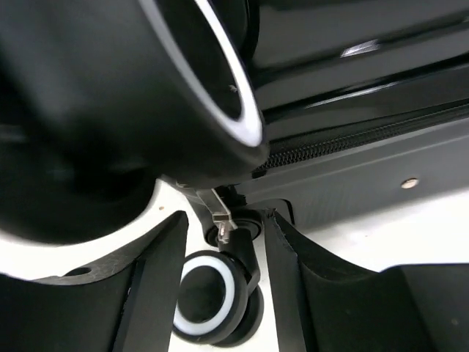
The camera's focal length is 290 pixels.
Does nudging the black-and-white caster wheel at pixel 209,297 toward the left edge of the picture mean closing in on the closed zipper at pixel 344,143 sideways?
no

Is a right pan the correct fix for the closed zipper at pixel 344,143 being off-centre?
yes

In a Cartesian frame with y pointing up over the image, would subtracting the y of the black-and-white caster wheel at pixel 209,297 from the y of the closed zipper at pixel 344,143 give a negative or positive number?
positive

